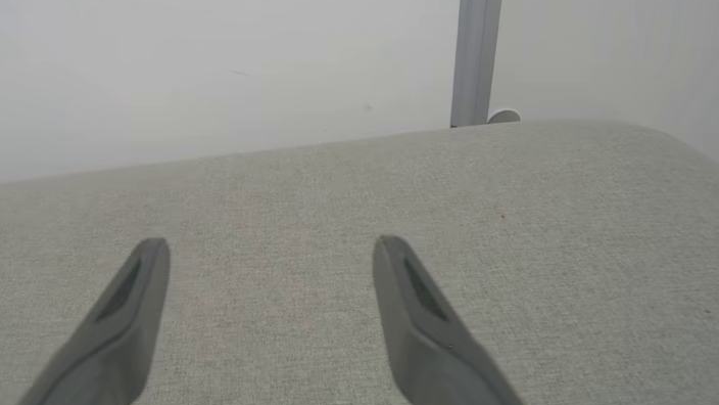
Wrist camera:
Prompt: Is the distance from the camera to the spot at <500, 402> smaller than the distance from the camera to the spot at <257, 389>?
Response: yes

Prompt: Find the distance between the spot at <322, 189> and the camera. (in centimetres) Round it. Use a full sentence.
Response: The spot at <322, 189> appears at a camera distance of 38 cm.

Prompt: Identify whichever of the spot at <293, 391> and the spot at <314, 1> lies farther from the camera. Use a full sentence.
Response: Between the spot at <293, 391> and the spot at <314, 1>, the greater distance from the camera belongs to the spot at <314, 1>.

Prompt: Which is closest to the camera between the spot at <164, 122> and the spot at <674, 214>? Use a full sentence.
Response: Comparing the spot at <164, 122> and the spot at <674, 214>, the smaller distance from the camera belongs to the spot at <674, 214>.

